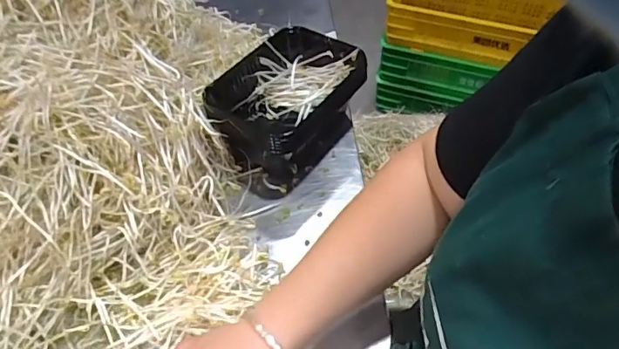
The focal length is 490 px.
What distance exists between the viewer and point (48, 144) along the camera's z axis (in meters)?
0.45

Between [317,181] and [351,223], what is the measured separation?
0.18 m

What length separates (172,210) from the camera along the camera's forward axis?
0.49 m

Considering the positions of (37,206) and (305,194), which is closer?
(37,206)

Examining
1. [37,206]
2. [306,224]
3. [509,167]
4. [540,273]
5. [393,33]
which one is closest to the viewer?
[540,273]

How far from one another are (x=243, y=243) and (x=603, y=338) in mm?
363

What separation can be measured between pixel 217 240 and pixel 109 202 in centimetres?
10.8

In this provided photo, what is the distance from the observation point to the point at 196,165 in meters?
0.55

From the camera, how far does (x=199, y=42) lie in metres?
0.63

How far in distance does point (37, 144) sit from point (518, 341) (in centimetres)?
42.2

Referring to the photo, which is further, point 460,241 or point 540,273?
point 460,241

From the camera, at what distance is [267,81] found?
2.014 ft

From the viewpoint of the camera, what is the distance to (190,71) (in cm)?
59.2

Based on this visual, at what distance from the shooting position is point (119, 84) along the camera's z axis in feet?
1.62

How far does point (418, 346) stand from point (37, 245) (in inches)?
13.76

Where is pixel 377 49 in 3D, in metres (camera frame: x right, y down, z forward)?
(0.343, -0.627, 2.478)

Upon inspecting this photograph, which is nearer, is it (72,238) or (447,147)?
(447,147)

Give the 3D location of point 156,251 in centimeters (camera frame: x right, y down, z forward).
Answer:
(-14.7, 7.4, 47.6)

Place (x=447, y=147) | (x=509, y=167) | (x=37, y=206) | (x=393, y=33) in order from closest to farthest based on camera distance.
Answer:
(x=509, y=167), (x=447, y=147), (x=37, y=206), (x=393, y=33)

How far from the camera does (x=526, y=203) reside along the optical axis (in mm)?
230

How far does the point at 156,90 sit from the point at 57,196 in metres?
0.15

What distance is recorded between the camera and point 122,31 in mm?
547

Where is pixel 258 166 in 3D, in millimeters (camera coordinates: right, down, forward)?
(-60, -10, 577)
